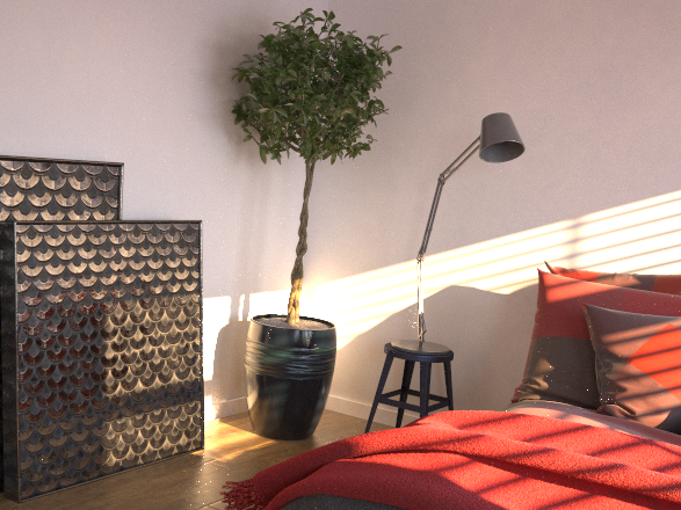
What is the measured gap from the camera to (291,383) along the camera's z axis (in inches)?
187

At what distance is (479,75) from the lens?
16.4ft

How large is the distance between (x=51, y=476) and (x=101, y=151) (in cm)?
131

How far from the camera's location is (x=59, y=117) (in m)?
4.04

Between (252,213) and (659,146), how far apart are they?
198 centimetres

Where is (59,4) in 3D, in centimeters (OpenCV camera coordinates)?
(-107, -96, 396)

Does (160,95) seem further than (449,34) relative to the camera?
No

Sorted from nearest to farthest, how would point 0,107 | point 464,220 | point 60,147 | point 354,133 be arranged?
1. point 0,107
2. point 60,147
3. point 354,133
4. point 464,220

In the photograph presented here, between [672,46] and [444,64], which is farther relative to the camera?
[444,64]

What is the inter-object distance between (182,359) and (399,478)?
190cm

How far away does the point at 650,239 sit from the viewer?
4560 mm

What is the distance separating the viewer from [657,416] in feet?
11.9

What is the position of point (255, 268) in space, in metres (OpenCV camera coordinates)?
(-0.43, 0.07, 5.23)

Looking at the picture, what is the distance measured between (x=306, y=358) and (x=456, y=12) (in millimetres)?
1848

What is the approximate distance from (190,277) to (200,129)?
0.71m

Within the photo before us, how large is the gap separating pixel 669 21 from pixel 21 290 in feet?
9.65

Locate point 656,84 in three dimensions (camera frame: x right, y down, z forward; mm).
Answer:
(1400, -759, 4521)

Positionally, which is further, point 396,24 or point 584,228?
point 396,24

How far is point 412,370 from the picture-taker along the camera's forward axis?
16.6ft

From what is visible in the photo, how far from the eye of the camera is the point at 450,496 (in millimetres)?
2675

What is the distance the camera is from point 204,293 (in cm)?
492

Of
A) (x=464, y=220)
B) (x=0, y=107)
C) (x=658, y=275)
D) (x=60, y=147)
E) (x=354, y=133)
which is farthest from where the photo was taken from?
(x=464, y=220)

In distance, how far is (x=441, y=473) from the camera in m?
2.80
